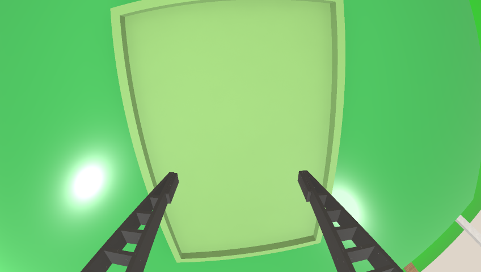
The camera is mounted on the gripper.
My fingers need to get to the tray seen at (233, 116). Left or right, up or down, forward or back, by how much each?

0.1 inches to the left / 0.4 inches up / 3.0 inches forward

My camera shows the spot at pixel (146, 52); should I move up or down in this frame to point straight at it?
[1] up [2] down

1

how much to nudge the hand left or right for the spot at pixel (146, 52)
[1] 2.7 inches to the right [2] 2.7 inches to the left

2

you're the gripper. is the spot at pixel (273, 90) less than 4 inches from your fingertips?
[1] No [2] Yes

2

How far does the camera sit from the spot at pixel (177, 157)?
[1] 40.0 inches [2] 22.6 inches [3] 12.8 inches [4] 7.2 inches

4

Left or right of the gripper: the spot at pixel (177, 157)?
[1] right [2] left

2

What is the forward (approach-axis) distance from the jaw tips to the spot at pixel (146, 52)?
[1] 5.3 inches [2] 10.5 inches [3] 1.4 inches [4] 2.7 inches

4

